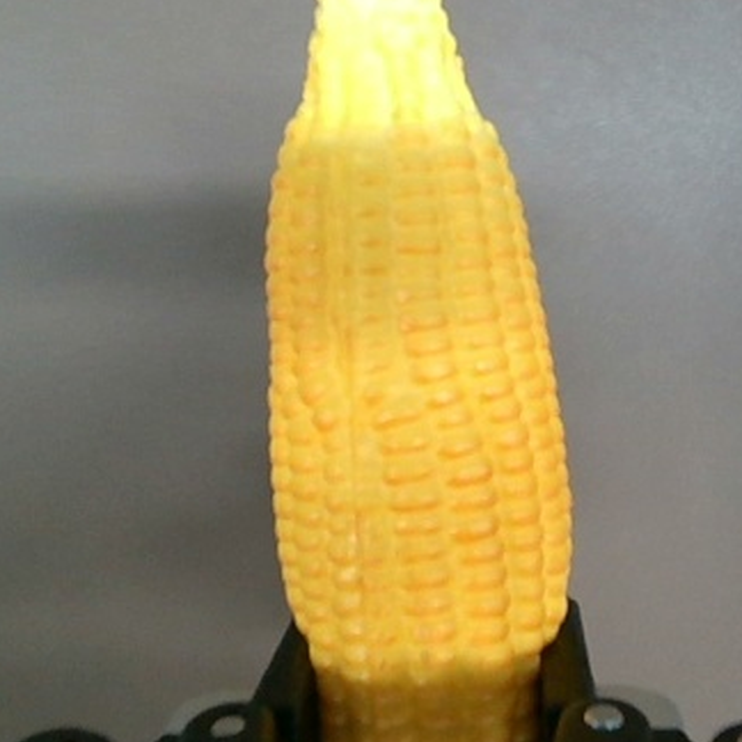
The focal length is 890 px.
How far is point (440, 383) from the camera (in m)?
0.124
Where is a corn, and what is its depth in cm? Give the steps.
Location: (413, 399)
Edge pixels: (271, 402), (554, 387)
Span in the image = √((554 - 271)² + (402 - 387)²) = 283 px
Real span ≈ 4.2 cm
Distance = focal length · real span / span in the image = 890 · 4.2 / 283 = 13.2 cm
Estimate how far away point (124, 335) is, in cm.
30.4
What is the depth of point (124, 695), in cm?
32.5
